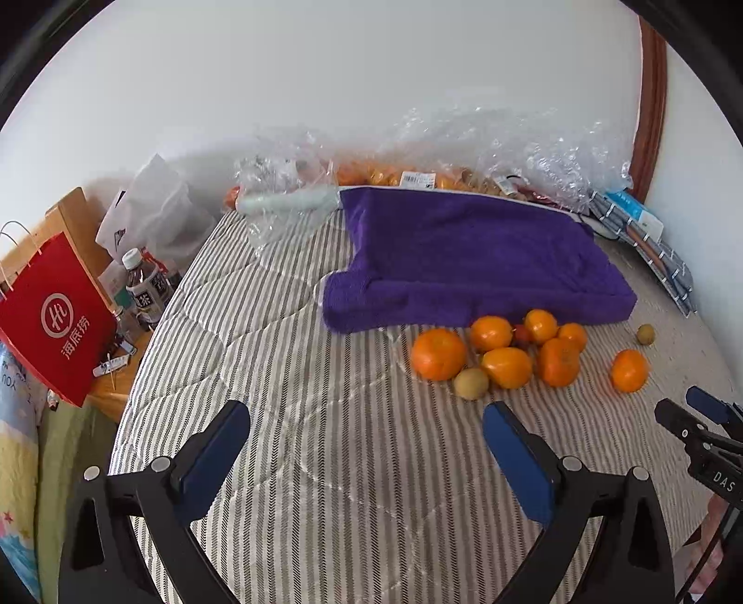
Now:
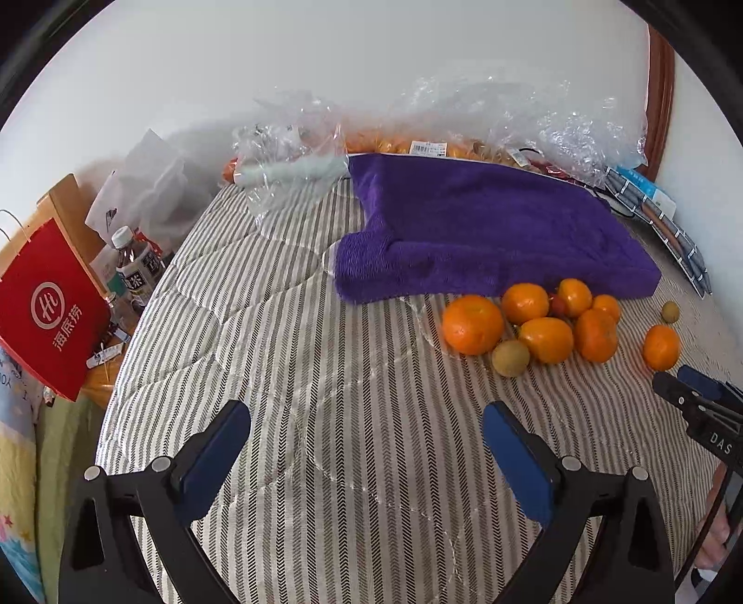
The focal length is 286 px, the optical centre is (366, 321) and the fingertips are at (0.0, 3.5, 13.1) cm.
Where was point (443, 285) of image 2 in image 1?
[419, 317]
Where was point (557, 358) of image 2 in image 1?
[516, 384]
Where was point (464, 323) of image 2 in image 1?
[429, 354]
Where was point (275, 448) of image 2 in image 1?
[269, 453]
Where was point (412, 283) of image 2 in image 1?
[390, 315]
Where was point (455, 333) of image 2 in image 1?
[421, 362]
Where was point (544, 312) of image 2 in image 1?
[507, 343]
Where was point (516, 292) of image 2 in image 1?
[482, 324]
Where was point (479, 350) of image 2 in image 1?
[443, 377]
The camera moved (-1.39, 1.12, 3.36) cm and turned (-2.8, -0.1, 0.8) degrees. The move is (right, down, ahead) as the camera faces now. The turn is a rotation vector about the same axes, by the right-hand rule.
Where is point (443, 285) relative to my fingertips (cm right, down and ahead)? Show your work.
In image 1: (419, 317)
Lens distortion: too large to triangulate
Depth ≈ 21.0 cm
Right of the camera ≈ 5.8 cm
Down from the camera ≈ -2.8 cm
From the fingertips = (right, down, depth) − fingertips = (5.8, -2.8, 21.0) − (0.0, 3.5, 13.1) = (5.8, -6.3, 7.9) cm
Would the fingertips close on that exact spot? no
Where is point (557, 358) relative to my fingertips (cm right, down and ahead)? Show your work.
In image 1: (516, 384)
Lens distortion: too large to triangulate
Depth ≈ 15.5 cm
Right of the camera ≈ 12.4 cm
Down from the camera ≈ 2.4 cm
From the fingertips = (right, down, depth) − fingertips = (12.4, 2.4, 15.5) − (0.0, 3.5, 13.1) = (12.4, -1.1, 2.4) cm
Would the fingertips close on that exact spot? no
